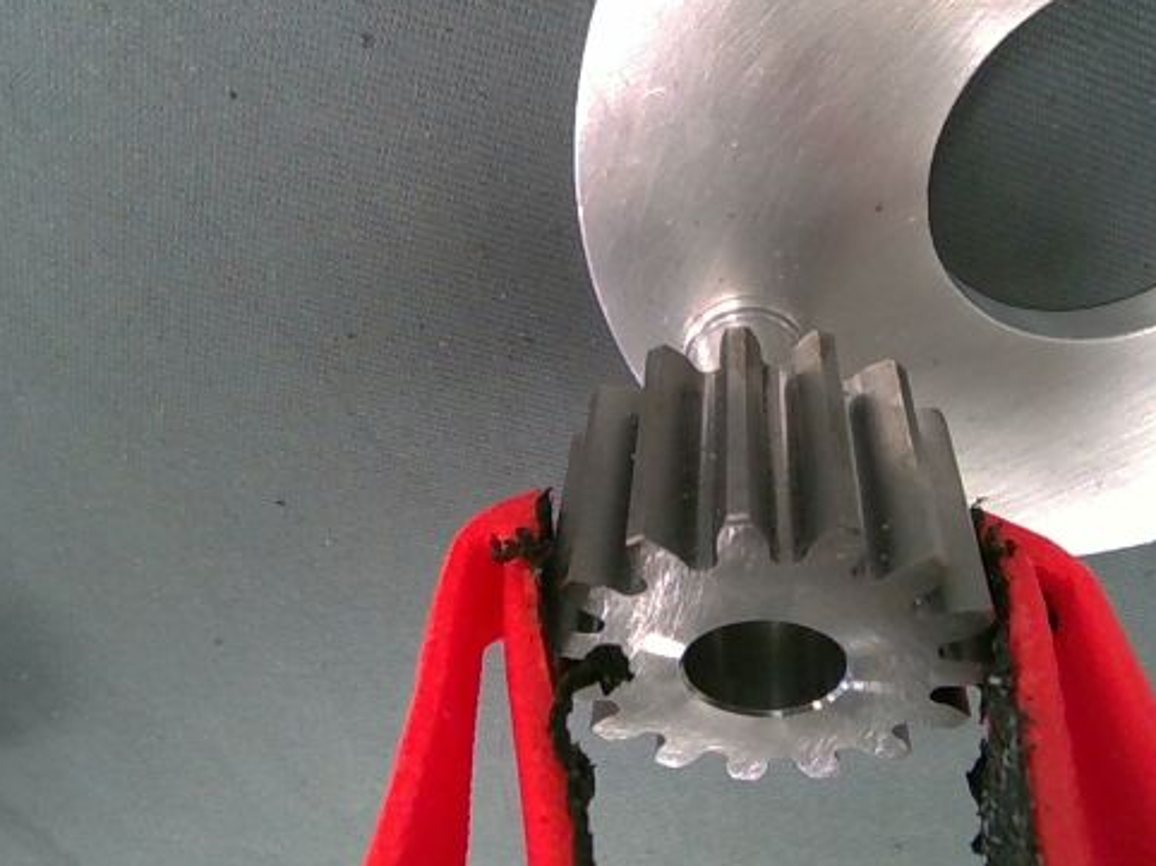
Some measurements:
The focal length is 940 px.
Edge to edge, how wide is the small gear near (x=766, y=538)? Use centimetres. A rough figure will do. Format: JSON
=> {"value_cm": 4}
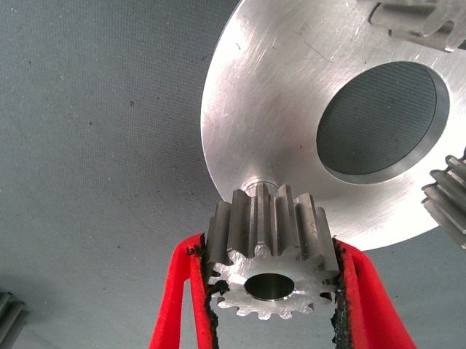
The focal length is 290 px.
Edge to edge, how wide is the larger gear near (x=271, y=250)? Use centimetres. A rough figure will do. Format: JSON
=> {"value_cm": 4}
